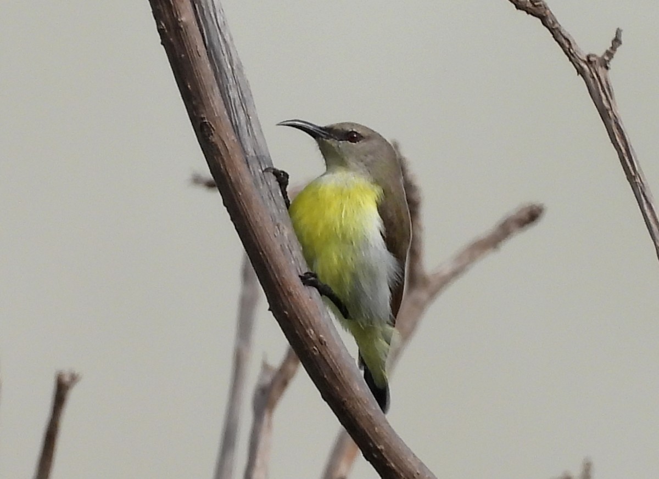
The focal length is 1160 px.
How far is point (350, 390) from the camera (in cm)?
22.1
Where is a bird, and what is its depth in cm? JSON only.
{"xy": [356, 238], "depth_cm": 31.0}
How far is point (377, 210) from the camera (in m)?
0.32
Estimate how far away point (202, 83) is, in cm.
21.6
